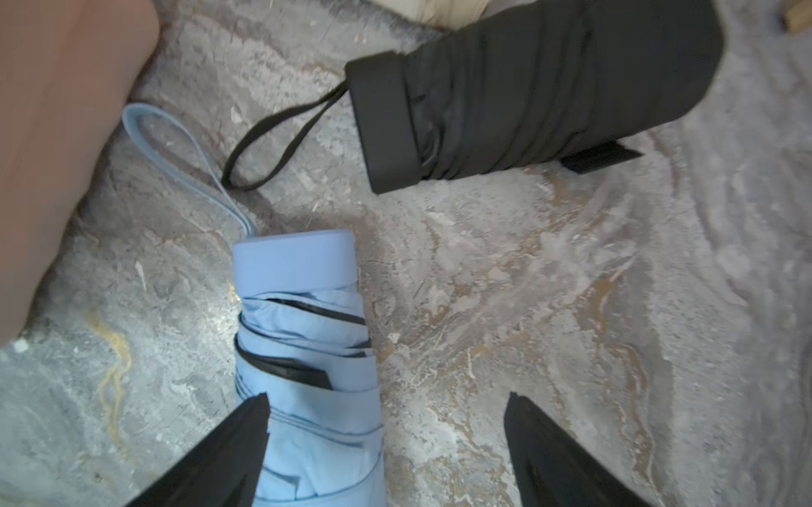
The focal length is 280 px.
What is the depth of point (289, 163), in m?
0.143
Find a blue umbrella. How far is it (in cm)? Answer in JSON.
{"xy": [307, 352], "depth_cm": 11.3}
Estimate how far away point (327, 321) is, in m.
0.116
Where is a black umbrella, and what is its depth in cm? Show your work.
Position in the image: (549, 87)
Edge pixels: (269, 116), (715, 70)
Size in pixels = √((715 - 269)² + (116 - 70)²) = 448 px
Real size ≈ 20.3 cm
Depth = focal length × real size / size in pixels = 280 × 20.3 / 448 = 12.7 cm
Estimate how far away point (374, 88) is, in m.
0.114
